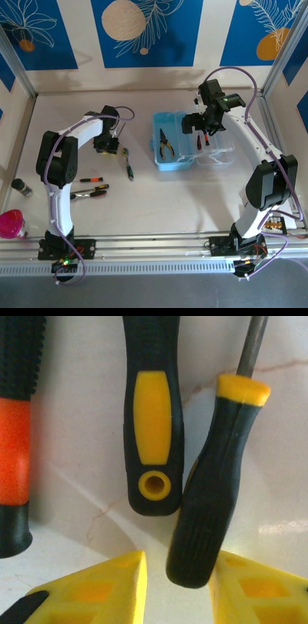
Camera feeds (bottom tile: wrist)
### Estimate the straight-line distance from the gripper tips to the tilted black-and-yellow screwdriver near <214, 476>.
The gap is 4.6 centimeters.

